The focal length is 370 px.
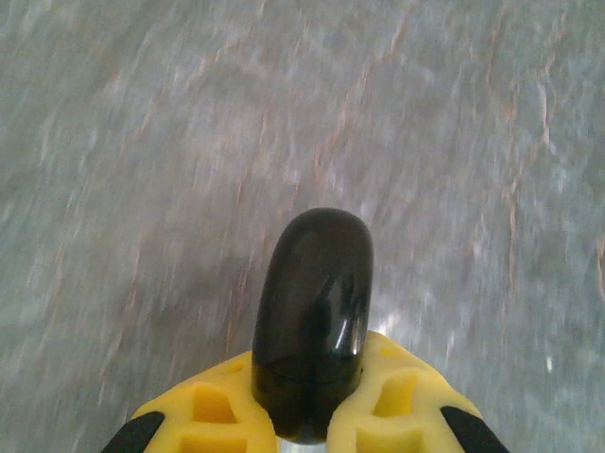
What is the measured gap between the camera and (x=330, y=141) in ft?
0.50

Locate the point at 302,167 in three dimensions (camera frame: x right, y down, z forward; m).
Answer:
(0.002, -0.024, 0.147)

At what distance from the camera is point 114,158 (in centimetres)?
12.5

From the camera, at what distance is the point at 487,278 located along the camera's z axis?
0.550 feet

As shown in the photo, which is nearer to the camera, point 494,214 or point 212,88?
point 212,88

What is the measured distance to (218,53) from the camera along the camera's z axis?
144mm

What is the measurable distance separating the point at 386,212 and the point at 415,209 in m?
0.01

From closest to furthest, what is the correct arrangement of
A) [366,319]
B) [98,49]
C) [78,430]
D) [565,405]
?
[366,319] < [78,430] < [98,49] < [565,405]

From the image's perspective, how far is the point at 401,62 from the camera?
6.82 inches

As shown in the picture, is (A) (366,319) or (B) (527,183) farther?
(B) (527,183)

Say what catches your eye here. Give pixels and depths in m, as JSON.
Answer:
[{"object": "black charging case", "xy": [312, 321], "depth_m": 0.061}]

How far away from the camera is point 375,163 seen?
15.9 centimetres

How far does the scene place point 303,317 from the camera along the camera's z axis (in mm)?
61

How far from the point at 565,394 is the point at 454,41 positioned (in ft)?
0.59

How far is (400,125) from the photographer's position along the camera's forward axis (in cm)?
16.7

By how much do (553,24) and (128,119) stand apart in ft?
0.79

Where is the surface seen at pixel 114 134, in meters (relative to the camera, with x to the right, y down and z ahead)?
(-0.063, -0.032, 0.127)

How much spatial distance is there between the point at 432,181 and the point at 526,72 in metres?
0.10
